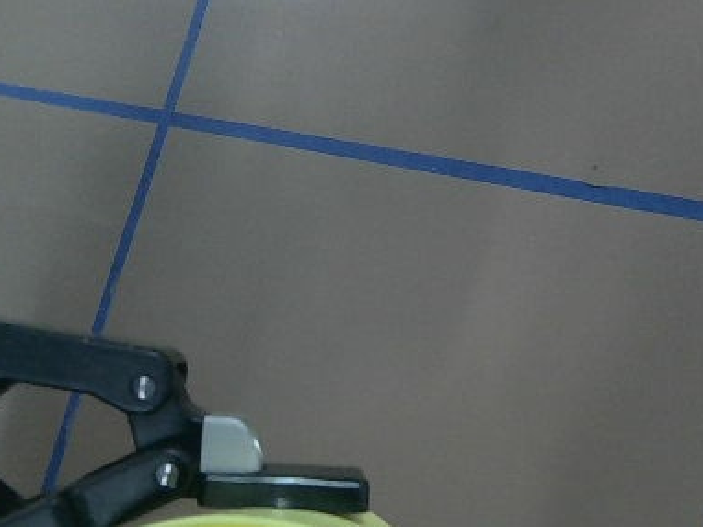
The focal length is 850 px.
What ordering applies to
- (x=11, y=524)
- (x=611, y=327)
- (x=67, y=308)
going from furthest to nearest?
(x=67, y=308)
(x=611, y=327)
(x=11, y=524)

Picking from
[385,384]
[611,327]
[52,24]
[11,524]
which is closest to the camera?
[11,524]

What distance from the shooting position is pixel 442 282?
0.47 meters

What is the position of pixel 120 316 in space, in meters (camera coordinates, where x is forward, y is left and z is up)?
(0.575, 0.154, -0.035)

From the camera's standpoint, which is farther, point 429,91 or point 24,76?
point 24,76

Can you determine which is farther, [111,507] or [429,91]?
[429,91]

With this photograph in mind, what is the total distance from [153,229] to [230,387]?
128 millimetres

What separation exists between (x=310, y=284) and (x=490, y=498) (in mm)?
164

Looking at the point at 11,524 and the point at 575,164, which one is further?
the point at 575,164

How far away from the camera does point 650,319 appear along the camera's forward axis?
0.41 metres

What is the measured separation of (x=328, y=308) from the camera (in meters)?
0.50

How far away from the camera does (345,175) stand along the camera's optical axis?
51.4 centimetres

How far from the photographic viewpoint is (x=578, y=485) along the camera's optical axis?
0.41 meters

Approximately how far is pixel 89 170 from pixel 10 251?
0.09 metres

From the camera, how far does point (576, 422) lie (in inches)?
16.47

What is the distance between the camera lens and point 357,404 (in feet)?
1.57

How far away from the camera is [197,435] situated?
0.19 meters

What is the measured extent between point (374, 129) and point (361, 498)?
1.141 feet

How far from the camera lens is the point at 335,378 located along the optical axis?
0.49m

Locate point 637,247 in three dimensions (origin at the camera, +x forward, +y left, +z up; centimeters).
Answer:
(42.2, -14.4, 0.8)

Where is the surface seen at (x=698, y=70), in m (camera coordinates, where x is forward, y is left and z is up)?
(0.426, -0.177, 0.098)

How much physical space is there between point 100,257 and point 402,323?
0.779ft

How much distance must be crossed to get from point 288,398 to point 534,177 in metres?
0.19
